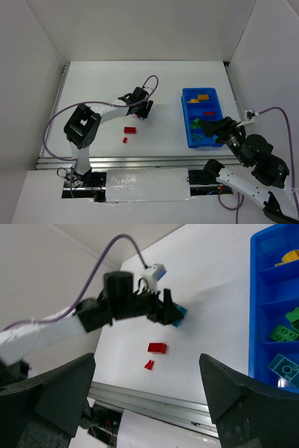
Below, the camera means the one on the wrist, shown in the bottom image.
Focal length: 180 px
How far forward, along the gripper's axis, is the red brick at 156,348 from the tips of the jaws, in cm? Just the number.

26.8

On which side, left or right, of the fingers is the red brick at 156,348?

right

